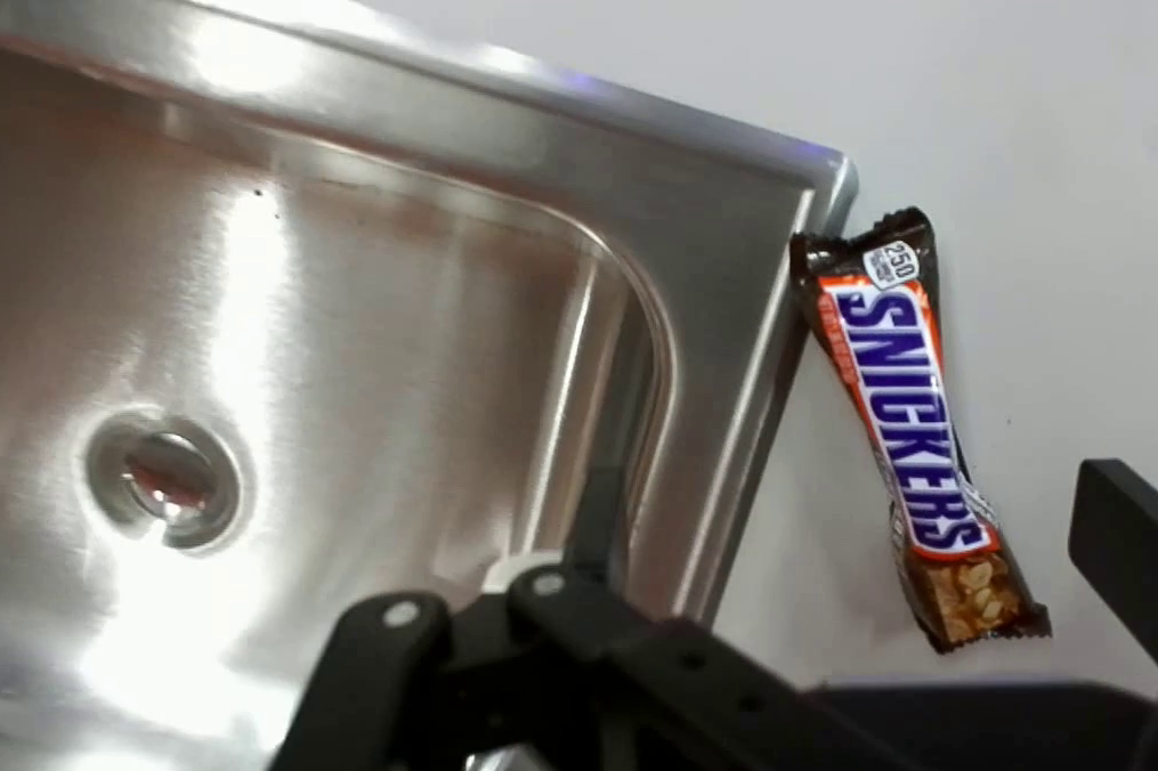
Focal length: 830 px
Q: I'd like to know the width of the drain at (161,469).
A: 6.7 cm
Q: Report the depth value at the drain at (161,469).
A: 37.2 cm
